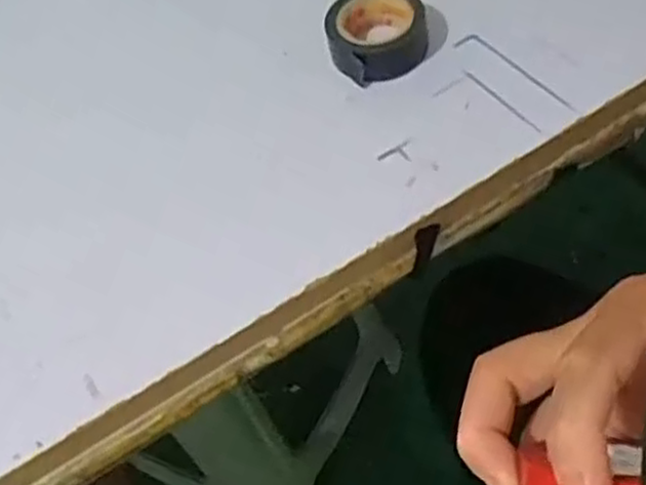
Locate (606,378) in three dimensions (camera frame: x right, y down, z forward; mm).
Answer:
(81, 39, 209)

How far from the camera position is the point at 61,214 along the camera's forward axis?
0.486 m

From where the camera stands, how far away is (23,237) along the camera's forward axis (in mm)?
494

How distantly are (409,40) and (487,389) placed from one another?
0.186m

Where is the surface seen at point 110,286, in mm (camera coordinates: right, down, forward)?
(-137, 30, 514)

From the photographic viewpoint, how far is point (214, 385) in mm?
317

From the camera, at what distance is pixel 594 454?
196mm

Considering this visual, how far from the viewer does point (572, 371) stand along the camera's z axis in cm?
21.4

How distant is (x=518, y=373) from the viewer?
0.829 feet

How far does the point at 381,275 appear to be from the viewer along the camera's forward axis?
32.9 cm

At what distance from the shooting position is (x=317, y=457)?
2.998 feet

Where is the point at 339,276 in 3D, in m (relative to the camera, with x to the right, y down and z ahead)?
(0.008, 0.015, 0.319)

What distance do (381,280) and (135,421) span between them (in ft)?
0.381

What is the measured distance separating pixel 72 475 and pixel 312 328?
0.363 ft

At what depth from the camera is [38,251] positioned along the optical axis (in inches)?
19.65

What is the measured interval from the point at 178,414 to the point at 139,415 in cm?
1.6
